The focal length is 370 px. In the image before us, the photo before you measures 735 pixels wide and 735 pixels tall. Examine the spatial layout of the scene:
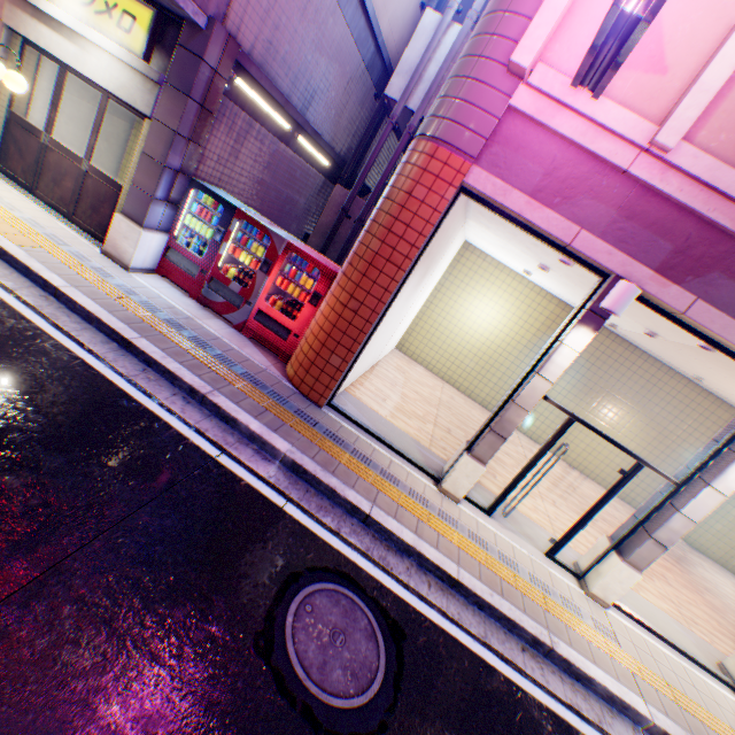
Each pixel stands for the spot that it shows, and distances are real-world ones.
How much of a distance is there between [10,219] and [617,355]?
605 inches

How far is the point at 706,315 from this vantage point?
16.1 feet

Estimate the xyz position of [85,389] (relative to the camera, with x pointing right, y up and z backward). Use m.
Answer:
(-3.29, -0.26, -4.29)

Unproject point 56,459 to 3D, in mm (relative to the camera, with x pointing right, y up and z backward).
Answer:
(-2876, -856, -3402)

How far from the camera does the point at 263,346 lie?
7.46 meters

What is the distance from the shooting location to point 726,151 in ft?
14.8

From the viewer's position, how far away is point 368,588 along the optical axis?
4.07 meters

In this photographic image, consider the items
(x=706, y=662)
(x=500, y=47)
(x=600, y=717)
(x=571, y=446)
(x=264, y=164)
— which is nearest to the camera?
(x=600, y=717)

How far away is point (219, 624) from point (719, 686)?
8.02m

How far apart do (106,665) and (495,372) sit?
1235 centimetres

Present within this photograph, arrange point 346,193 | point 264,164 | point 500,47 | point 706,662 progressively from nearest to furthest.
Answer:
point 500,47, point 706,662, point 264,164, point 346,193

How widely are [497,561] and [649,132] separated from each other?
6034 millimetres

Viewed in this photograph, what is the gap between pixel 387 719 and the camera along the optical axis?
3.06 metres

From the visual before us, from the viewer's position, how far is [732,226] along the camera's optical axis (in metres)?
4.55

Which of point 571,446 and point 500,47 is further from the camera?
point 571,446

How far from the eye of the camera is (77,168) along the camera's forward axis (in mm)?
7102

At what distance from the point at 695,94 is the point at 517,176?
1.96 meters

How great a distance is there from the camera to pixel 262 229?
22.3 ft

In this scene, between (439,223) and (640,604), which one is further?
(640,604)

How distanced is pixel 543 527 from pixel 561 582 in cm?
153

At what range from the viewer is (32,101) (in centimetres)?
758

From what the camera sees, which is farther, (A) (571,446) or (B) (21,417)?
(A) (571,446)

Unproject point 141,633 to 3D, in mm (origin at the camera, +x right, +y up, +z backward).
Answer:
(-1635, -1926, -2662)
